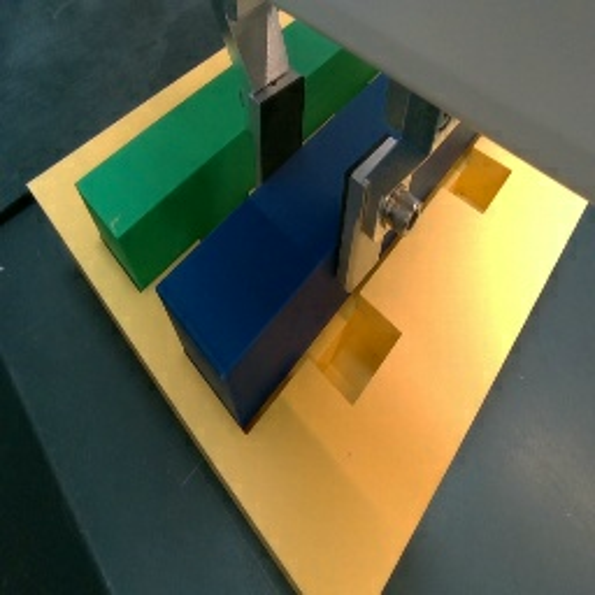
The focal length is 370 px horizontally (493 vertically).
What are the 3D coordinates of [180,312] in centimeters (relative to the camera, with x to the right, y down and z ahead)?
(-3.5, 0.3, 11.7)

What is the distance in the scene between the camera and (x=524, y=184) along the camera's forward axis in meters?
0.185

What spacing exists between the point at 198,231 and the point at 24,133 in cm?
19.2

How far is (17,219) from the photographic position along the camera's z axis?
0.270 meters

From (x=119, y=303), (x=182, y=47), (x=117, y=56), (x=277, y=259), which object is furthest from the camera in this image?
(x=182, y=47)

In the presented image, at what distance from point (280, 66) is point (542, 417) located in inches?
7.10

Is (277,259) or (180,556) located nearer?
(277,259)

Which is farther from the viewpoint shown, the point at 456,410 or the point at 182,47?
the point at 182,47

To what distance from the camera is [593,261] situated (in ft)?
0.744

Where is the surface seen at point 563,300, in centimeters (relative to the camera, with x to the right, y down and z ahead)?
(16.3, 0.0, 21.5)

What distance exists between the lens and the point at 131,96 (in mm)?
306

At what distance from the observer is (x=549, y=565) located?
0.157 meters

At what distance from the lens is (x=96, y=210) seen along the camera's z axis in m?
0.153

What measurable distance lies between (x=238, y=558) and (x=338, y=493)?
0.069 metres

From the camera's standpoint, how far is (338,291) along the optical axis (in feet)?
0.490

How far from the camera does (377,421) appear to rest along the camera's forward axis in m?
0.134

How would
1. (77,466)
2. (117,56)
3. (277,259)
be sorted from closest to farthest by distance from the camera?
(277,259), (77,466), (117,56)

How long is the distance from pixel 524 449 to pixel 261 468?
0.136m

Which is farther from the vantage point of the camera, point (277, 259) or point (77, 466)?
point (77, 466)

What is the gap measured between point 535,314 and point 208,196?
192 mm

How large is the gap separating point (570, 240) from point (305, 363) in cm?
20.4

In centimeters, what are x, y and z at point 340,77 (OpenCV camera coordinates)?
(2.9, -9.7, 21.1)

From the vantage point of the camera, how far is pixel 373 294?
0.160m
